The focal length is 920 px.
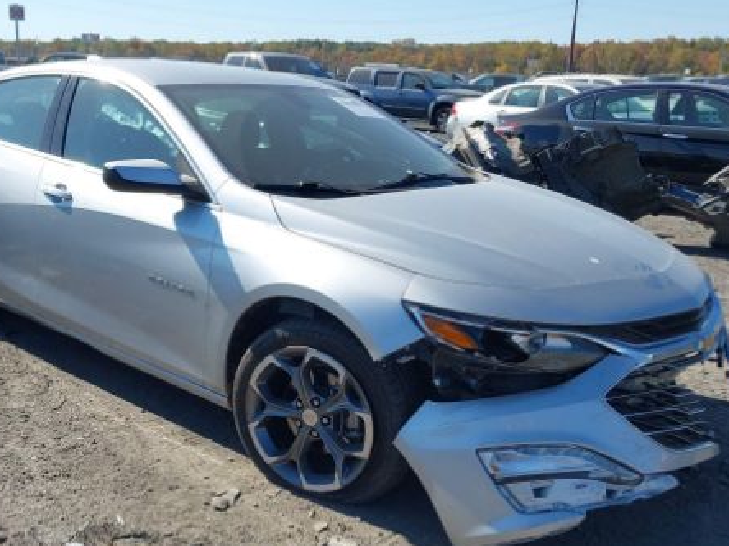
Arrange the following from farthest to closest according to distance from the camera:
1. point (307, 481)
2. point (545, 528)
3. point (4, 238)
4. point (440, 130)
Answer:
1. point (440, 130)
2. point (4, 238)
3. point (307, 481)
4. point (545, 528)

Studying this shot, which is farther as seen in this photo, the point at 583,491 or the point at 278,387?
the point at 278,387

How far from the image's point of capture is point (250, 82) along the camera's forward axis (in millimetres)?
4727

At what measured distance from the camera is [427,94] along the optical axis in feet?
85.2

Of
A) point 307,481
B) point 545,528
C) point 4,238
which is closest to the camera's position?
point 545,528

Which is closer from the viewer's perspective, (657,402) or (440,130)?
(657,402)

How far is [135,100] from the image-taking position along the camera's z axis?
4.34 m

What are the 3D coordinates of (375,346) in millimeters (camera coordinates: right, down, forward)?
(36, 257, 3197)

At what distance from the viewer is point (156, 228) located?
395 cm

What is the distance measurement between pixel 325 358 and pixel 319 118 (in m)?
1.65

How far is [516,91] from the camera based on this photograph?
18858mm

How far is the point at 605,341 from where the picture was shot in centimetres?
318

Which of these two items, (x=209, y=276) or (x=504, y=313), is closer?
(x=504, y=313)

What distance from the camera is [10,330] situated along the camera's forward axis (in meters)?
5.46

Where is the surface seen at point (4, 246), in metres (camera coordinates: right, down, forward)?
(-1.91, -0.14, 4.77)

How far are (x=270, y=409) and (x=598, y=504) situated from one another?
1.28 metres

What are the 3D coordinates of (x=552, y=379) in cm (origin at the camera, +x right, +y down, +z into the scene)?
(64, 36, 316)

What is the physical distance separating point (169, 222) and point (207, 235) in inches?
9.9

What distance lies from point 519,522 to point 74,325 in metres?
2.47

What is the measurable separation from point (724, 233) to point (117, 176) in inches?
256

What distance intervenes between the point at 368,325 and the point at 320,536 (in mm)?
805

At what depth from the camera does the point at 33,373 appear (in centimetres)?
481

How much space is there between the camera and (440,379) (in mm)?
3152
